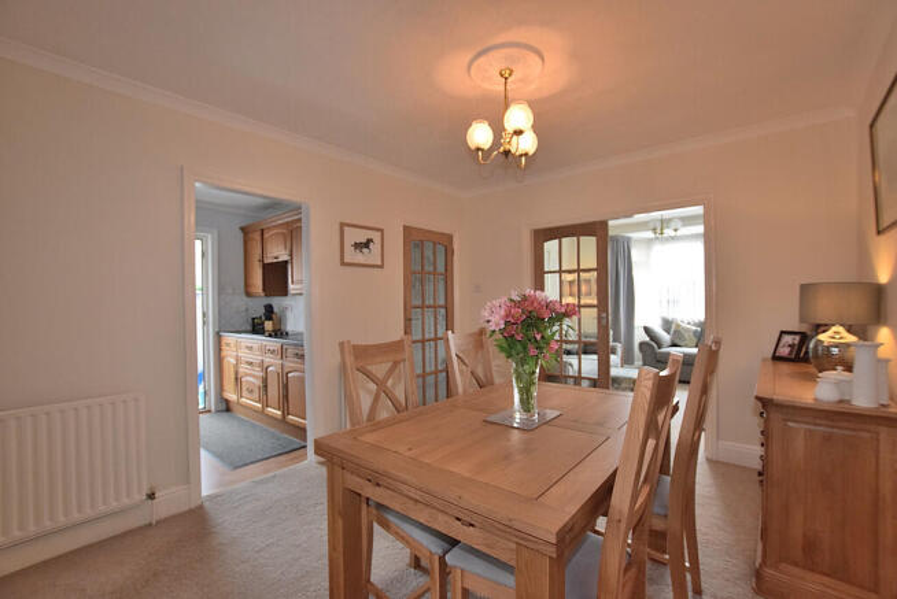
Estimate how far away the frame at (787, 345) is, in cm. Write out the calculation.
Edges: (771, 352), (807, 351)
Real size ~ 22.6 cm
Apparent size = sqrt((807 - 771)**2 + (352 - 351)**2) = 36 px
Focal length ~ 370 px
Depth = focal length * real size / apparent size = 370 * 22.6 / 36 = 232.3 cm
